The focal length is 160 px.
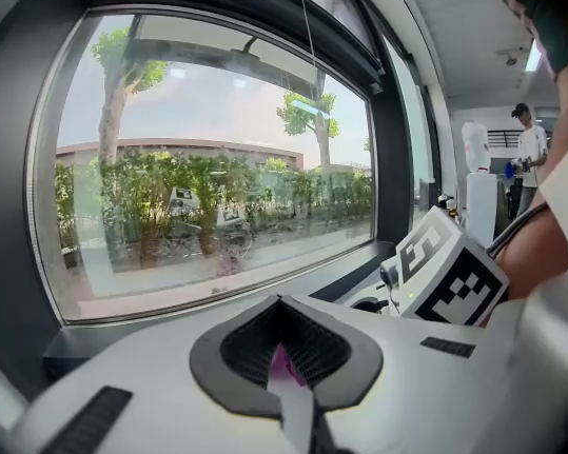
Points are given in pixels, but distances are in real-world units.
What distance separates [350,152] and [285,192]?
0.29 metres

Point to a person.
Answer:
[531, 151]

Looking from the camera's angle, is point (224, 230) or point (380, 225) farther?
point (380, 225)

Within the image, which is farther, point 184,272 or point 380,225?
point 380,225

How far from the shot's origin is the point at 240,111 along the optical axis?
0.25 m

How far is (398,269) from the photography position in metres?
0.13

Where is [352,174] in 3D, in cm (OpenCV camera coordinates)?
(22.0, -16.7, 47.1)

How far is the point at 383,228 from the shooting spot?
0.55m

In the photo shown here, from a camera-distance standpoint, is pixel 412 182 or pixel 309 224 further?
pixel 412 182

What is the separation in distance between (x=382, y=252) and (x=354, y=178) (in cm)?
24.8

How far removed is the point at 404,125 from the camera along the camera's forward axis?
0.41 m

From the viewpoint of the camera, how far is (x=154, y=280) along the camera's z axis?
8.13 inches

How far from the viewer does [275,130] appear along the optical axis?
0.30 metres

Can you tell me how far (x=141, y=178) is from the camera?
0.599 feet

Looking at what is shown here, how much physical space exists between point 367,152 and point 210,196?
0.55m

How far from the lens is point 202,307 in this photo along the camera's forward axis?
225 mm

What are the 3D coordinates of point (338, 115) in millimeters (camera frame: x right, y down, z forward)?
(171, -340, 410)
